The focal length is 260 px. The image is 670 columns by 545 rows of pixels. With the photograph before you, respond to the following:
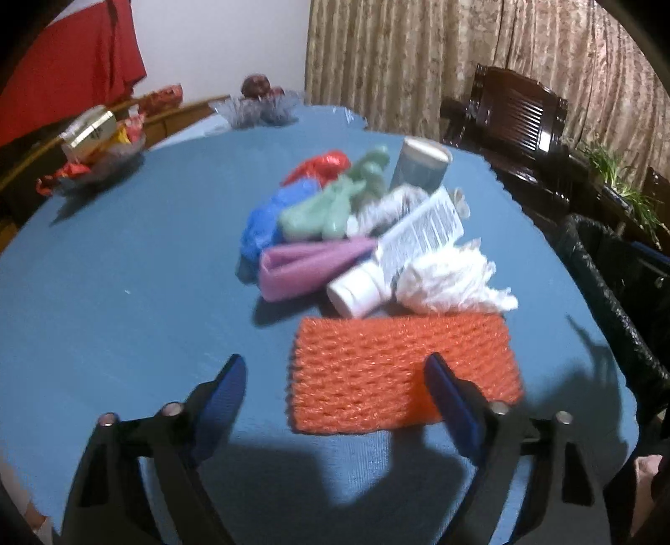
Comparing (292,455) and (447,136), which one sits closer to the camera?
(292,455)

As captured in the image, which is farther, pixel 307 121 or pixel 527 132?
pixel 527 132

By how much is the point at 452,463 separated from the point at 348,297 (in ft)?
0.361

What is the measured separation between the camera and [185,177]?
1.066 feet

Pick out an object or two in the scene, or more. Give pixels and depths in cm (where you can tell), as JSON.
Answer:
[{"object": "orange foam net", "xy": [402, 373]}, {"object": "desk", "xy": [126, 273], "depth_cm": 18.2}]

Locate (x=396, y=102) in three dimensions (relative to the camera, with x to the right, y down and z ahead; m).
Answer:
(0.520, -1.540, 1.710)

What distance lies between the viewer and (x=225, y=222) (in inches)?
9.28

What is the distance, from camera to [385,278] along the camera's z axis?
0.497ft

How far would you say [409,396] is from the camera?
0.368 ft

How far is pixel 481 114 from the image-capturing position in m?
1.233

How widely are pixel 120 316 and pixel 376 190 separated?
0.220 m

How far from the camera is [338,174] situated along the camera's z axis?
10.56 inches

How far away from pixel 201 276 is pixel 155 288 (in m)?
0.043

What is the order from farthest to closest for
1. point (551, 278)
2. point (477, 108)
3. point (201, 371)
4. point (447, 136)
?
point (477, 108) > point (447, 136) > point (551, 278) > point (201, 371)

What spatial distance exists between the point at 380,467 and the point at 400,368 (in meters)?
0.052

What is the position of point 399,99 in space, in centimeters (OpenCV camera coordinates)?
(54.1, -155.4, 168.0)

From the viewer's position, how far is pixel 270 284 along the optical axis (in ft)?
0.430

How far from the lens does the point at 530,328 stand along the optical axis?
15.8cm
